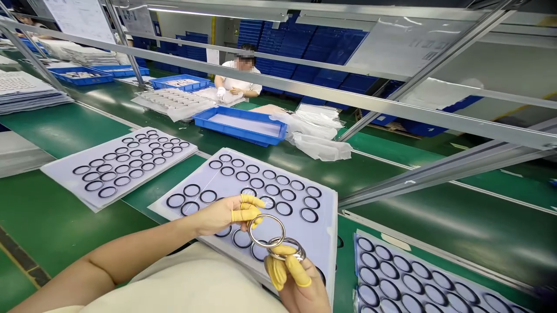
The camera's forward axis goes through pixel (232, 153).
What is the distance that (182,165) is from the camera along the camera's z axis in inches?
28.44

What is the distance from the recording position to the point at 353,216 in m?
0.607

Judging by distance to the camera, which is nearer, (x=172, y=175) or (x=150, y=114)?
(x=172, y=175)

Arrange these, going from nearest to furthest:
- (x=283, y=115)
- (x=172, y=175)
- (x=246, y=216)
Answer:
(x=246, y=216) → (x=172, y=175) → (x=283, y=115)

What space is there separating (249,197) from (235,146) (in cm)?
81.0

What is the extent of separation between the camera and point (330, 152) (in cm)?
86.7

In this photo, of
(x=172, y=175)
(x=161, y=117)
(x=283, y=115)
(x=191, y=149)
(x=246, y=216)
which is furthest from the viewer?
(x=161, y=117)

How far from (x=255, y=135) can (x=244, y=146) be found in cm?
25.1

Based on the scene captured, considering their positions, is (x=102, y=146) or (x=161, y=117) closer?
(x=102, y=146)

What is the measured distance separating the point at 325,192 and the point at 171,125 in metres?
1.096

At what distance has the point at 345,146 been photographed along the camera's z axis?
2.837ft

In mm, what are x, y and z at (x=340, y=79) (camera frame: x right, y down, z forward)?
(1969, -1799, 2521)

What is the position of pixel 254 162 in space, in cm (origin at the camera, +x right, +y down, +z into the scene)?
(9.2, 4.9, 58.3)

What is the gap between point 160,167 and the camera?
0.646 metres

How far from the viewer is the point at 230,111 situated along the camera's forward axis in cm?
105.7

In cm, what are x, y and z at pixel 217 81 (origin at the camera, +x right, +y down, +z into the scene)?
(-14.8, -93.3, 134.4)

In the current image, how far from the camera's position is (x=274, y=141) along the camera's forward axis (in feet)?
2.540

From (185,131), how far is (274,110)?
3.026ft

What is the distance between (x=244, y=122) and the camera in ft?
3.452

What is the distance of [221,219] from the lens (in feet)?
0.693

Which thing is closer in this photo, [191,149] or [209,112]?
[191,149]

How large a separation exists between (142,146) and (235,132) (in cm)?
51.9

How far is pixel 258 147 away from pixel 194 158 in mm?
486
